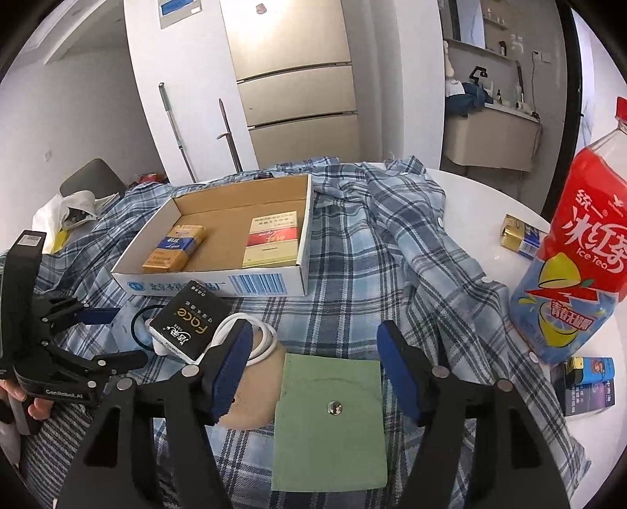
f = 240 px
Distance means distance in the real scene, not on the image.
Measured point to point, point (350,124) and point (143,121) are three hundred twenty centimetres apart.
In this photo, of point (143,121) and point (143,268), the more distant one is point (143,121).
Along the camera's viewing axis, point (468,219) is twenty-eight centimetres out.
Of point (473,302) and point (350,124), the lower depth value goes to point (473,302).
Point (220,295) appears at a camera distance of twenty-three centimetres.
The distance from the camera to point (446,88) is eighty-eight centimetres.
